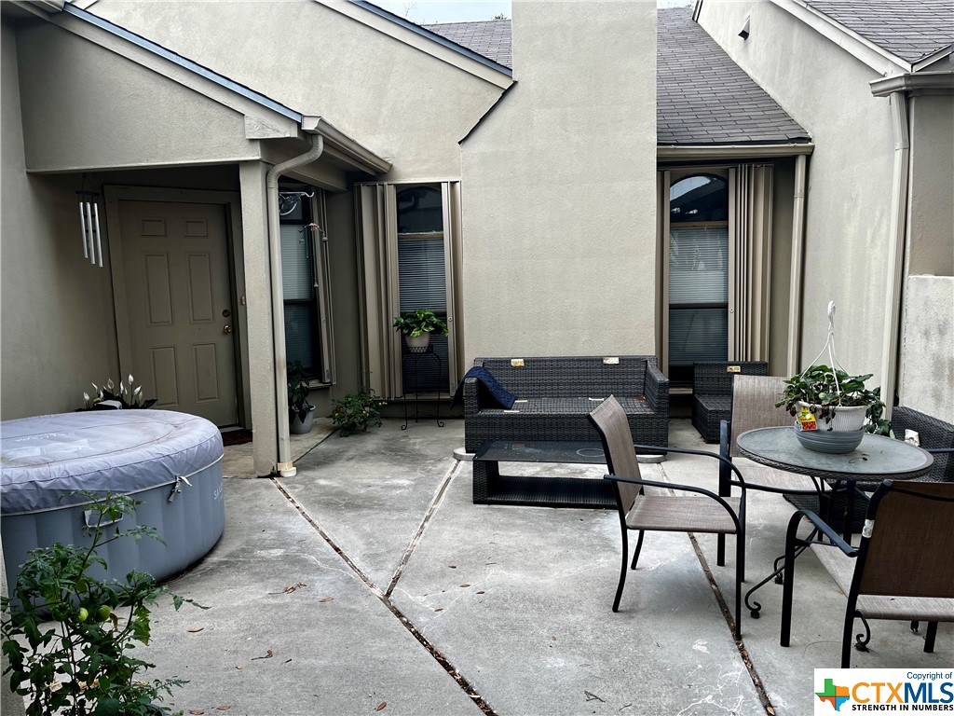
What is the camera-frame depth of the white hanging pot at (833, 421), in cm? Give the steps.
Opposite edges: (796, 416), (866, 419)
Actual size parallel to the image plane: about 34.4 cm
Size in the image = sqrt((866 - 796)^2 + (419 - 416)^2) = 70 px
Focal length: about 770 px
Depth = focal length * actual size / size in the image = 770 * 34.4 / 70 = 378.4 cm
